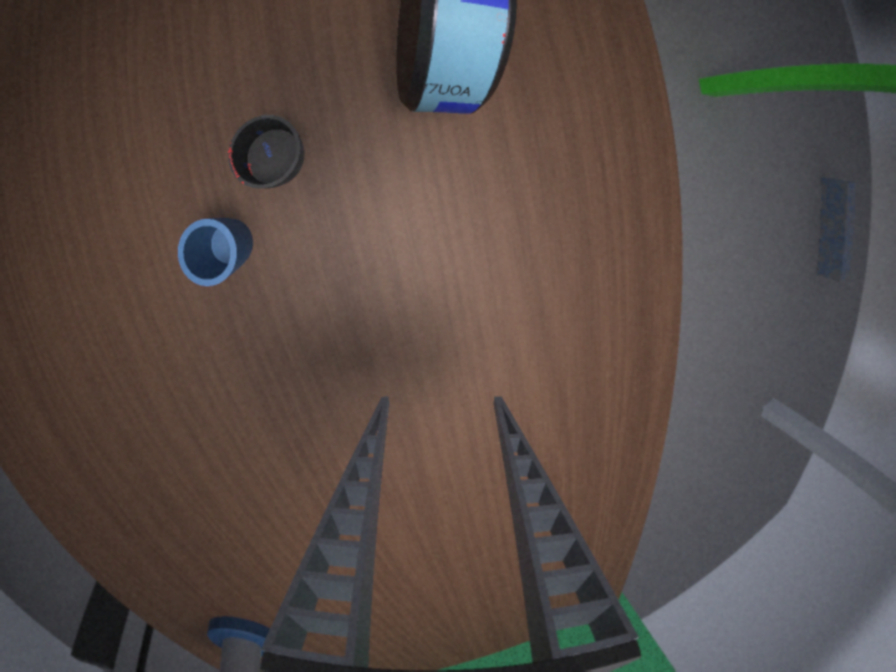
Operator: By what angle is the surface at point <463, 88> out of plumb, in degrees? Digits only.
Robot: 27
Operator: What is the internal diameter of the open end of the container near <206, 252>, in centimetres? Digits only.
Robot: 2.5
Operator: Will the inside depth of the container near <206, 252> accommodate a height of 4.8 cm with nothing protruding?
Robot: no
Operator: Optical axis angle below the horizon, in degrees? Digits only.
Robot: 65
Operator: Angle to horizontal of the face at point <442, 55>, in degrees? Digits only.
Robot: 41
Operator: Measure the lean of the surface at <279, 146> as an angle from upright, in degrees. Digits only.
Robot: 90
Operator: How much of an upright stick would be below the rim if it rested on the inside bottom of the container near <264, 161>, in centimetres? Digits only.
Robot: 2.3
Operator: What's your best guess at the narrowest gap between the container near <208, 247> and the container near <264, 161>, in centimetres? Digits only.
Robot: 1.9
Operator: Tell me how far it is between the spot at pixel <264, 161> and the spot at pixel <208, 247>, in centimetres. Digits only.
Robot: 5.4
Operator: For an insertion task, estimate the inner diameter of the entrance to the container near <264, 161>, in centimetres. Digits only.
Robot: 3.2
